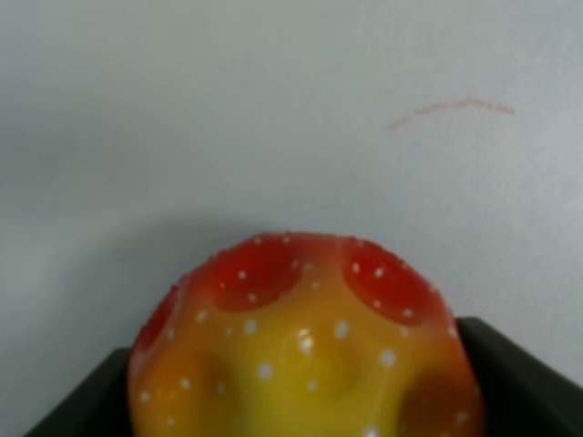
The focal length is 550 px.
The toy fruit at column 305, row 356 is it farther from camera than the spot at column 64, row 330? True or false? -> False
Let me know the depth of the spot at column 537, row 228. Tell me briefly. -> 13.5 centimetres.
How far away does the spot at column 273, row 362 sit from the point where this was shot? Tell me briefly. -> Close to 7.6 centimetres.
depth of the spot at column 103, row 320
Tell me briefly. -> About 13.2 centimetres.
What distance separates the spot at column 54, row 362 from the camera? Tell me briefly. -> The depth is 13.2 centimetres.
how far away is the spot at column 54, row 398 from the camera in this shot
Tell me briefly. -> Maybe 13.3 centimetres.
how far away is the spot at column 283, row 325 from the camera in this shot
Tell me briefly. -> About 7.8 centimetres.
How far is the toy fruit at column 305, row 356 away from the spot at column 273, row 362? Tell me briefly. -> The distance is about 0.4 centimetres.
